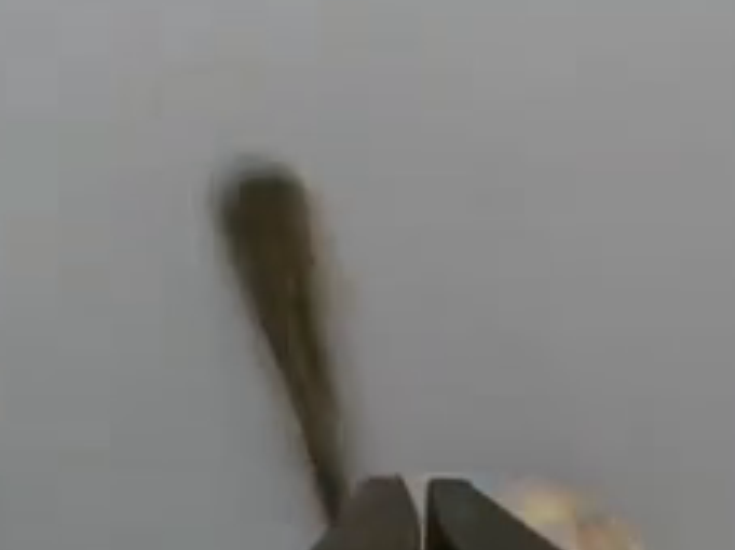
(1) Find the depth of the spot at pixel (x=312, y=247). [mm] Number only.
Solution: 202
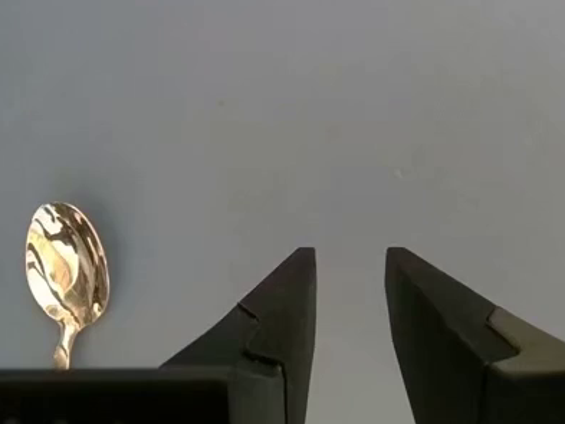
(2) Find the depth of the spot at pixel (x=6, y=163). [mm] Number only.
Solution: 220
